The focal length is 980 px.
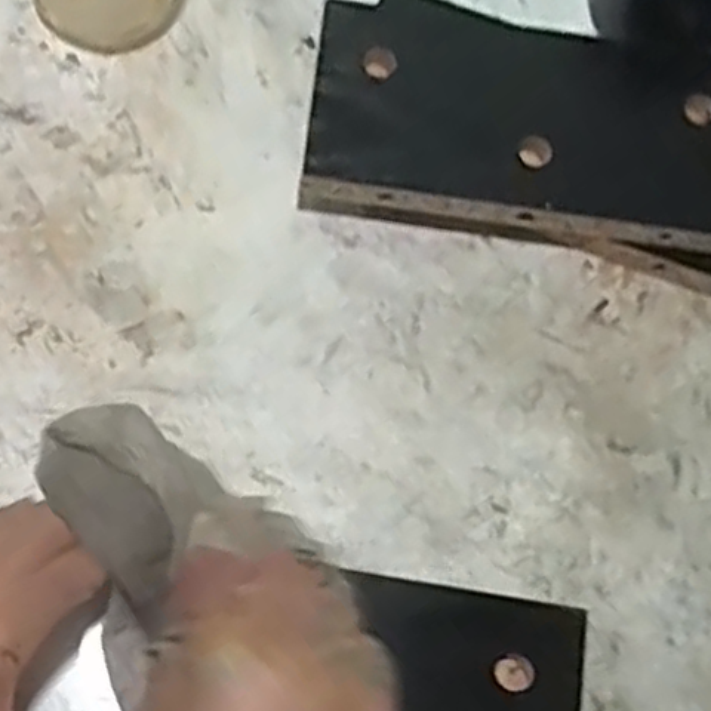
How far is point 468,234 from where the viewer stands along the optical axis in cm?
49.6

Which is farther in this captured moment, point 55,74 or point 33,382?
point 55,74

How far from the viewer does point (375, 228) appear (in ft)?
1.605

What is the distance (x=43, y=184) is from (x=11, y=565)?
0.662 feet

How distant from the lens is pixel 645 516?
45.9cm

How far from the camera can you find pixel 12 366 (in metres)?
0.430

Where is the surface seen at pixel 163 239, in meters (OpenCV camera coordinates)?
(-0.091, -0.054, 0.468)

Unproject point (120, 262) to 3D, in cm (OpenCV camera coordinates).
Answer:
(-11.0, -4.3, 46.0)

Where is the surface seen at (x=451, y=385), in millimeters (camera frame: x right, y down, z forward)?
(42, 16, 465)

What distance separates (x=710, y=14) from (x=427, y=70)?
13.4 centimetres

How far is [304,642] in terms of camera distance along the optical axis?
0.320 metres

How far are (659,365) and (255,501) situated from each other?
0.216 meters

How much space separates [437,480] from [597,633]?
3.73 inches

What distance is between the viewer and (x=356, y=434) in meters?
0.446

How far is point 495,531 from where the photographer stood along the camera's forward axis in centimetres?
44.3

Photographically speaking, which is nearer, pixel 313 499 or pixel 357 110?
pixel 313 499

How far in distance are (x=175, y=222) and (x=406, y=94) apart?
123 millimetres

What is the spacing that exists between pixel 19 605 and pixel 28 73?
0.280 meters

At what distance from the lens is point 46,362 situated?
17.11 inches

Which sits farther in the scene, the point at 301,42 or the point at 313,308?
the point at 301,42

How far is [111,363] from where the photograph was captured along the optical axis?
0.440 meters
